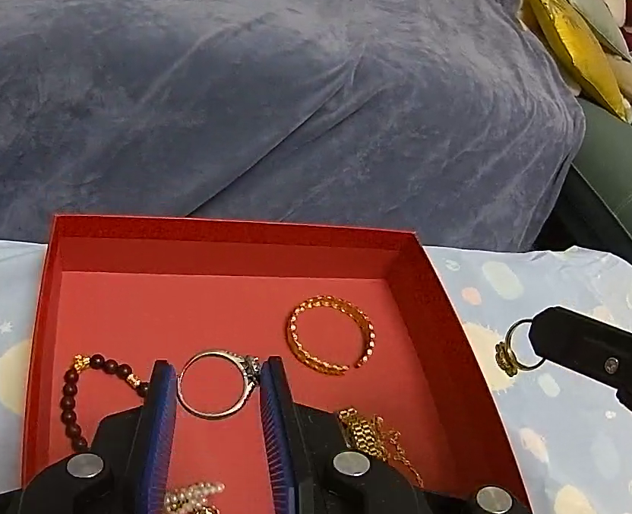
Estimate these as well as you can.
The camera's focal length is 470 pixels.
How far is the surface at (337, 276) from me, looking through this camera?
Maybe 34.0 centimetres.
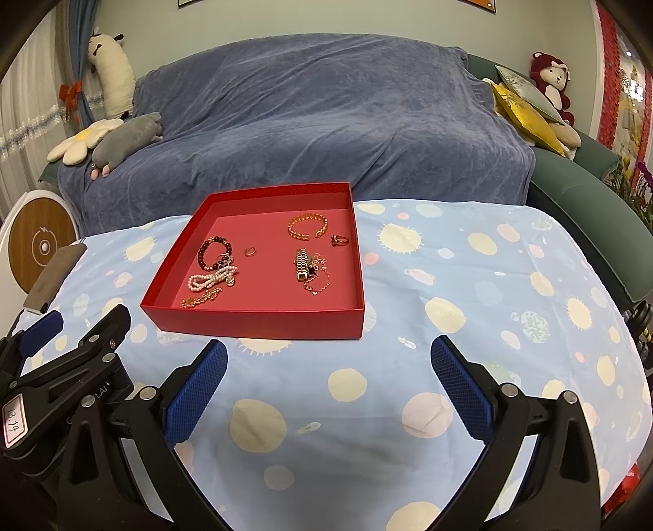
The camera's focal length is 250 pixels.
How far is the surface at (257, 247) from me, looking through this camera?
Maybe 35.0 centimetres.
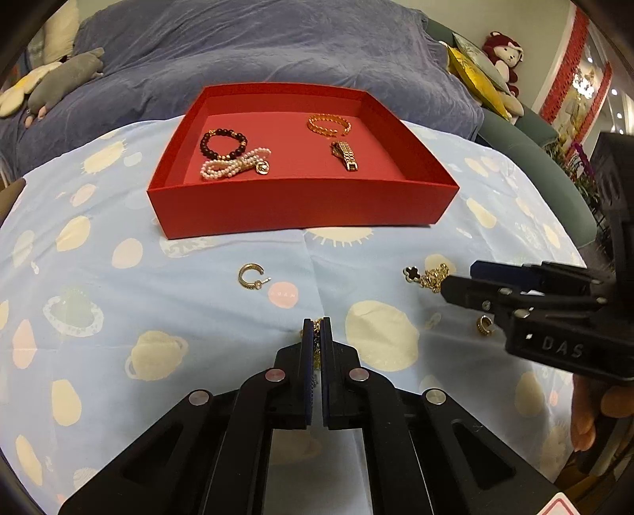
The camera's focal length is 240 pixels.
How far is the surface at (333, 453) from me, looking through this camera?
Maybe 10.4 centimetres.
